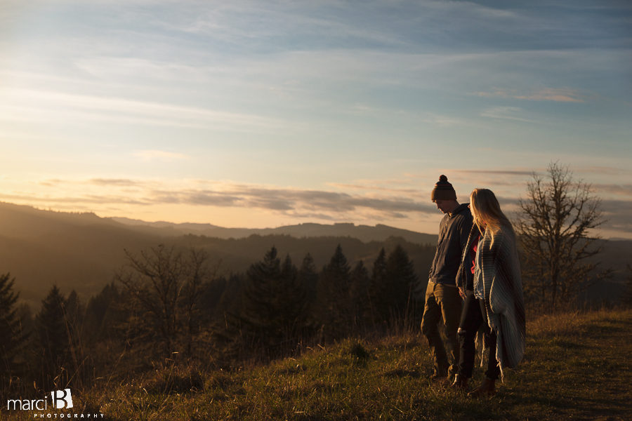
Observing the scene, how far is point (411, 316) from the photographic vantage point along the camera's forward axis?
33.2 ft

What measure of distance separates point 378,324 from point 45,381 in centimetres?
684

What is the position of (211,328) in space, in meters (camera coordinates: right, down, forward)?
(-7.33, 8.26, 31.17)

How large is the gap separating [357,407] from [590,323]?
26.1ft

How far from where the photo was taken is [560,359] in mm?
6793

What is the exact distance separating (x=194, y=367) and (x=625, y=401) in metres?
5.53

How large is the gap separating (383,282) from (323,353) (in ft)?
141

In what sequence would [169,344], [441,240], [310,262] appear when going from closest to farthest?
[441,240]
[169,344]
[310,262]

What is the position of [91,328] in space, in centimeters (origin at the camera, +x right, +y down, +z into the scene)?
(-3761, 1983, 7438)

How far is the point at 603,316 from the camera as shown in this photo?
10992mm

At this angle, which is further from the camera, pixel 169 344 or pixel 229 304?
pixel 229 304

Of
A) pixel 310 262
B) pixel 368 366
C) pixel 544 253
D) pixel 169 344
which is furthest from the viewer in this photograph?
pixel 310 262

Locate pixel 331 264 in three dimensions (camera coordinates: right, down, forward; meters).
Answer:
(2.09, 7.45, 61.50)

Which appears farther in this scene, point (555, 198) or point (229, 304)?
point (229, 304)

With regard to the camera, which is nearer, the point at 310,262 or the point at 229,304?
the point at 229,304

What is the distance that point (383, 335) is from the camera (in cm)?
920

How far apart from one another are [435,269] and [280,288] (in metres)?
29.6

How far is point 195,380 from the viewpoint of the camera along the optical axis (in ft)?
20.1

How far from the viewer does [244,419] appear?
14.5 ft

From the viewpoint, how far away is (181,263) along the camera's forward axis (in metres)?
30.1

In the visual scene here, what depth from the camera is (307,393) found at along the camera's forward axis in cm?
521

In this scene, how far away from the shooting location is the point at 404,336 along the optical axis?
8.51 m

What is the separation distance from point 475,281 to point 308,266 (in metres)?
72.8
